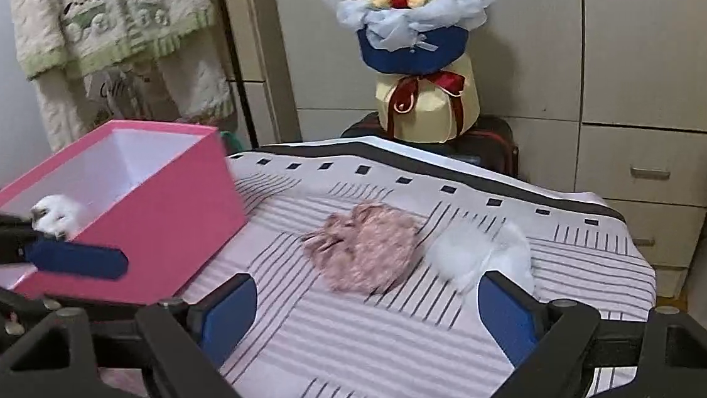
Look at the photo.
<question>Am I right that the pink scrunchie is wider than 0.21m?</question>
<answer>Nope.</answer>
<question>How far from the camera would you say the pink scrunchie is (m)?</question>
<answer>Approximately 0.373m.</answer>
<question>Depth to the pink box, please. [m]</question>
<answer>Approximately 0.371m.</answer>
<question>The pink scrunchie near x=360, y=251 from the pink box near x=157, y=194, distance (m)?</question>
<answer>Approximately 0.177m.</answer>
